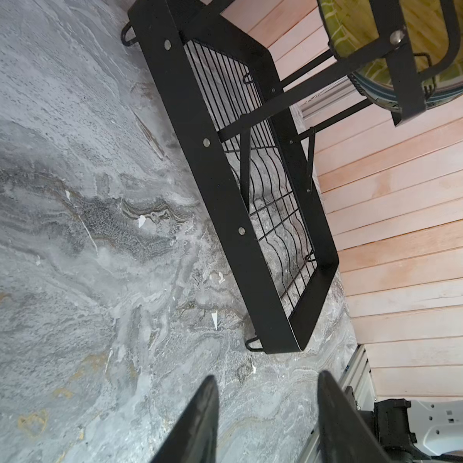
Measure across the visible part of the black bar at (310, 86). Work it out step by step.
Actual size ≈ 16.5 cm
Edge pixels: (219, 137), (389, 42)
Apparent size = √((389 − 219)² + (137 − 42)²) = 195 px
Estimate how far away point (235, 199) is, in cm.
28.0
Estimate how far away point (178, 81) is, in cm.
26.6
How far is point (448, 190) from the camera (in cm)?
70.0
